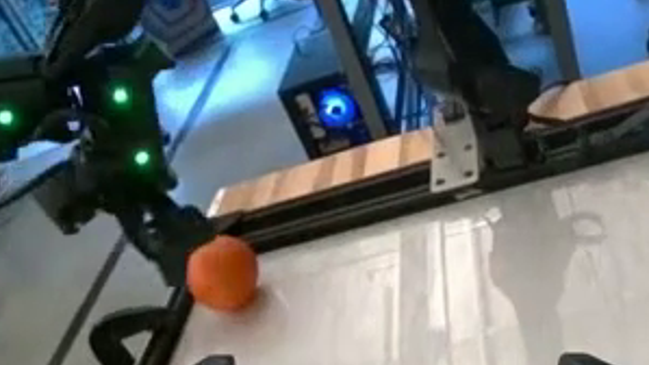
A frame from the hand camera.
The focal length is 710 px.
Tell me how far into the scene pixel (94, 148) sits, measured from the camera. Approximately 0.558 meters.
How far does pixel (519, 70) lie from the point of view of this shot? I'd say 0.664 meters.
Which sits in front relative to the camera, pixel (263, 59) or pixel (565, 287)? That's pixel (565, 287).
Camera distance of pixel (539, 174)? Its depth is about 0.699 meters.
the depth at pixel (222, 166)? About 3.273 meters.
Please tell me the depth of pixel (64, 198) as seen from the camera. It's 0.556 meters away.
